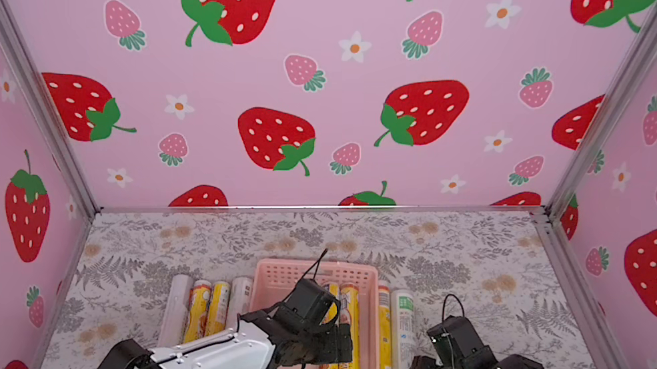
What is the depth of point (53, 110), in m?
1.033
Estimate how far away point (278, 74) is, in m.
0.998
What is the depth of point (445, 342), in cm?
70.9
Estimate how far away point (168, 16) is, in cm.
90.7
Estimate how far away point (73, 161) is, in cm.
113.6
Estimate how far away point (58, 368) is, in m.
0.963
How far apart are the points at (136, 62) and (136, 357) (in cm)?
68.4
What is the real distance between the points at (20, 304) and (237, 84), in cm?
63.0
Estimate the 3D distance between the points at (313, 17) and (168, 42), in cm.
28.7
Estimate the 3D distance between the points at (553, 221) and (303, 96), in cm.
73.9
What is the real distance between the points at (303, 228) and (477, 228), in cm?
43.2
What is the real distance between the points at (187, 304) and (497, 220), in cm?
78.4
